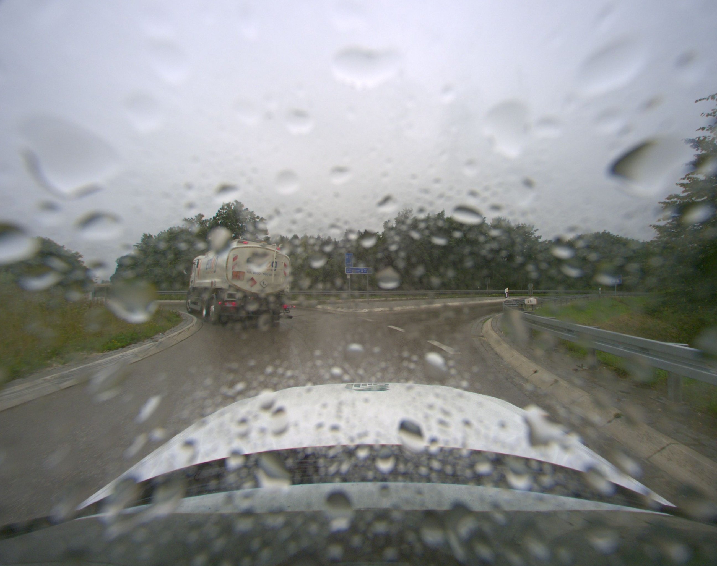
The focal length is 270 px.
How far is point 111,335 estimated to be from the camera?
6151 mm

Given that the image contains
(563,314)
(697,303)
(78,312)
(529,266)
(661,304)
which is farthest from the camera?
(529,266)

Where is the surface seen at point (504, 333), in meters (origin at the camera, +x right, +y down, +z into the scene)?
(4.10, 1.48, 7.77)

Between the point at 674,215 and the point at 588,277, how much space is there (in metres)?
62.8

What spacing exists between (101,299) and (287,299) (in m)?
9.72

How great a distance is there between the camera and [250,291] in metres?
9.30

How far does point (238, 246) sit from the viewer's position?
9.10m

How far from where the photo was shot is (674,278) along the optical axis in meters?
7.13

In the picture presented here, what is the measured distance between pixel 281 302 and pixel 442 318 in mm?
7280

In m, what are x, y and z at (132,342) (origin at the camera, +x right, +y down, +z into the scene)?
(-5.31, 1.38, 6.18)

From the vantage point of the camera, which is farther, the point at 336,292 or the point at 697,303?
the point at 336,292

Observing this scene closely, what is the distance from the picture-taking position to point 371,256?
60.5ft

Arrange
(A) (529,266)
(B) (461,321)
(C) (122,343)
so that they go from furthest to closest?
(A) (529,266) > (B) (461,321) > (C) (122,343)

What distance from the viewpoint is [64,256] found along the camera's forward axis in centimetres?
7616

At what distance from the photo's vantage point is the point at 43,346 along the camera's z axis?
5061mm

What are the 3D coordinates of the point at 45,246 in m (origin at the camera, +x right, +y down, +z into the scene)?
(-86.65, -9.39, 73.17)

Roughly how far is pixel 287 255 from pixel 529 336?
27.4ft

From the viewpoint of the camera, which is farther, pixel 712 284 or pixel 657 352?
pixel 657 352

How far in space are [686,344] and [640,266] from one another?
236 cm

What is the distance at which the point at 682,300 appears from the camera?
6.73 m

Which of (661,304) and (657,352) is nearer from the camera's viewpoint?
(661,304)

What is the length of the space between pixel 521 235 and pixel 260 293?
43.6m

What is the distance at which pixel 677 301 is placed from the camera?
6.85m
